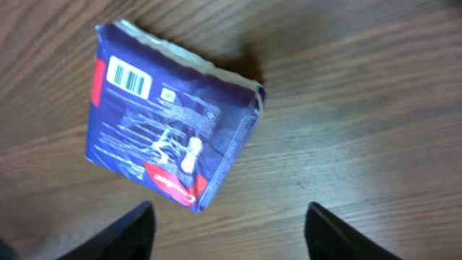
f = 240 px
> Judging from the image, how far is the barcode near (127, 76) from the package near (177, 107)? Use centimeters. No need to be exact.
roughly 4 cm
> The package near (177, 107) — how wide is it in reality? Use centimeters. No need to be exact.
roughly 12 cm
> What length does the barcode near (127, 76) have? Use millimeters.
roughly 33 mm
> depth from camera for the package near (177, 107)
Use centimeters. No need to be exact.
roughly 17 cm
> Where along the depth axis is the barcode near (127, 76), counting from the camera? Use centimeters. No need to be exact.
roughly 16 cm
